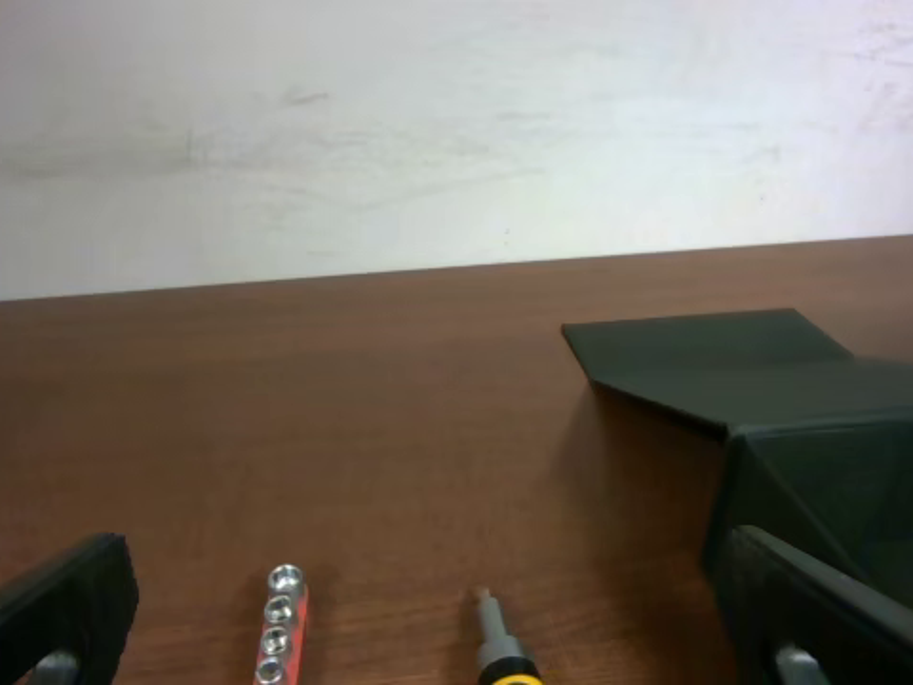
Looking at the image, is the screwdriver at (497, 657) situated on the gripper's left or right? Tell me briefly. For the screwdriver at (497, 657), it's right.
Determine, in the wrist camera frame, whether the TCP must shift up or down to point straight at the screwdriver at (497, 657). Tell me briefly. Down.
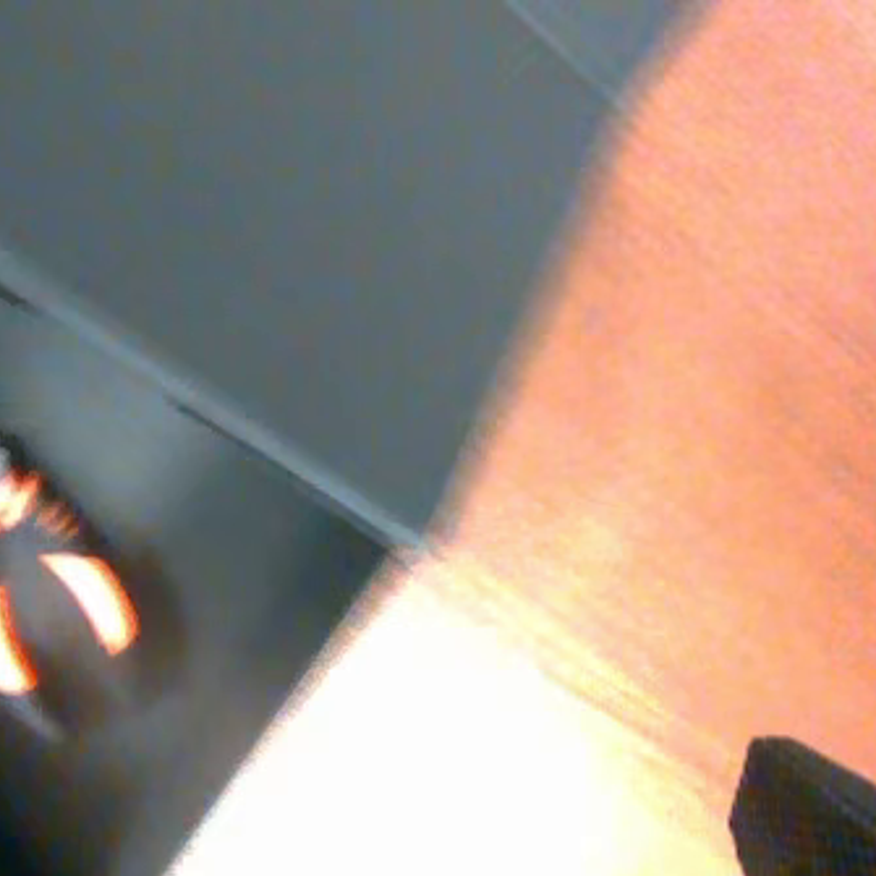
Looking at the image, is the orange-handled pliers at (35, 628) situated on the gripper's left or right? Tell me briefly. For the orange-handled pliers at (35, 628), it's left.
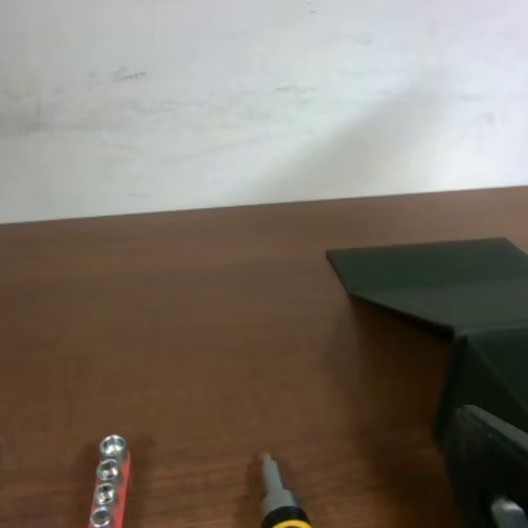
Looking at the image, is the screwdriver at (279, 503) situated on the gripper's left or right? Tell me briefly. For the screwdriver at (279, 503), it's right.
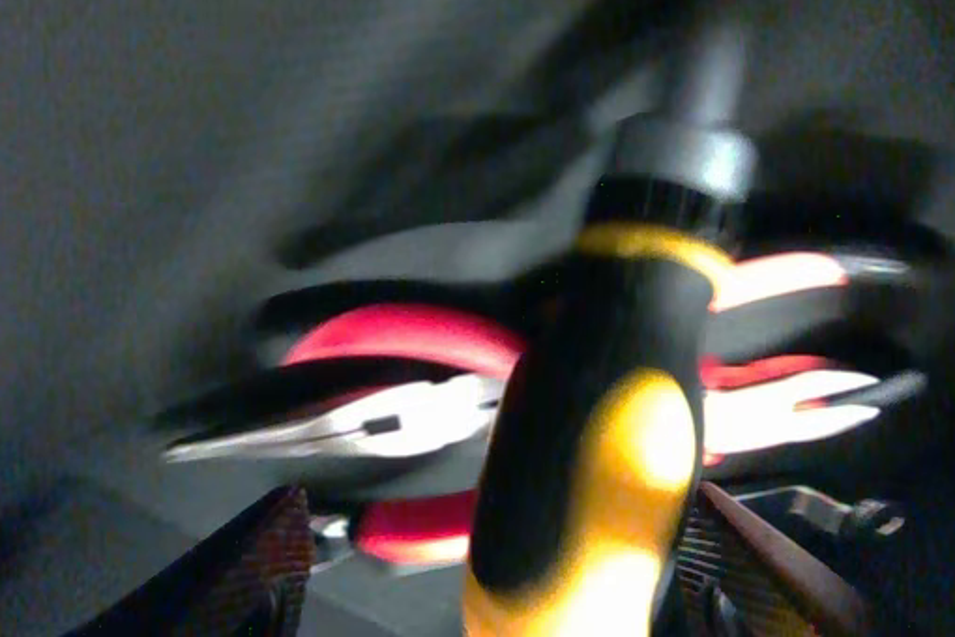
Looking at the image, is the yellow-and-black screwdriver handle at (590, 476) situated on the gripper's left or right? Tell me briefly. For the yellow-and-black screwdriver handle at (590, 476), it's right.
